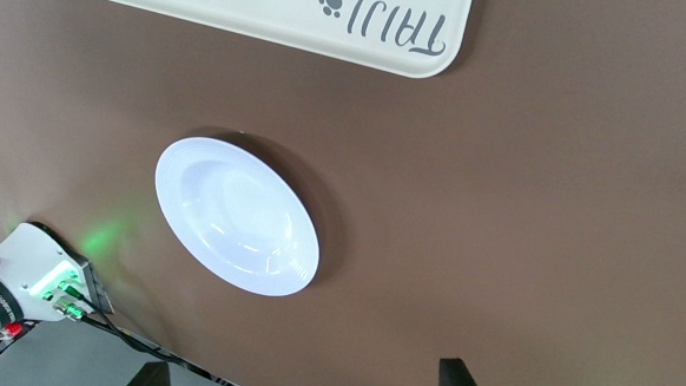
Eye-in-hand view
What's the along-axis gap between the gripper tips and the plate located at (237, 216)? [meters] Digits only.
0.391
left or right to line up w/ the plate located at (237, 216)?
left
